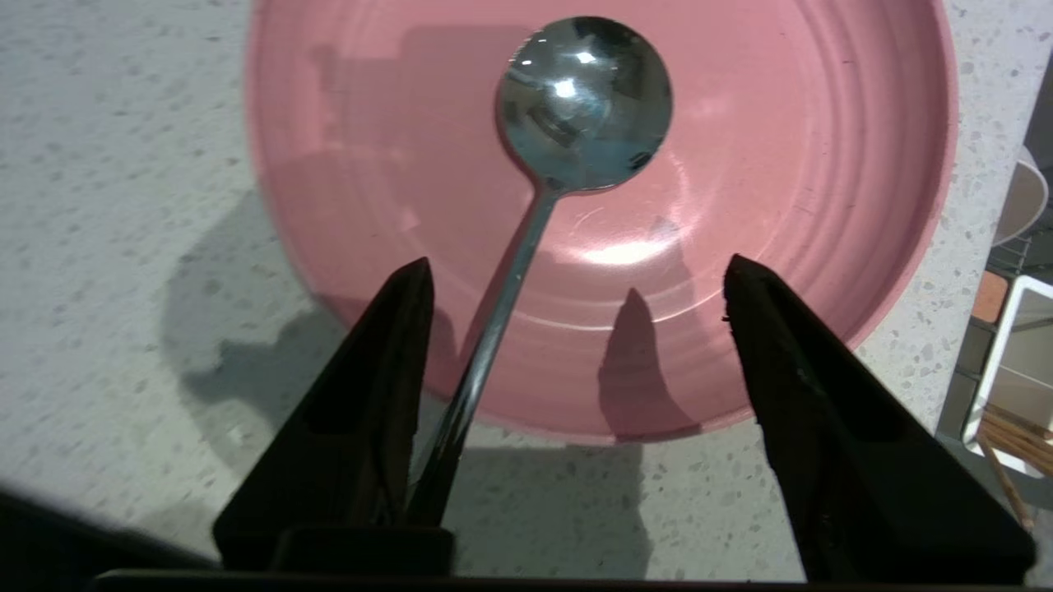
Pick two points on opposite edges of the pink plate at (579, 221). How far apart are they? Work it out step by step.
Real span ≈ 17.7 cm
Edge pixels: (276, 221), (935, 221)
Apparent span = 935 - 276 = 659 px
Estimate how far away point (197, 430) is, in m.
0.16
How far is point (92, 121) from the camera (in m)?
0.17
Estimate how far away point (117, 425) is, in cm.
16.1
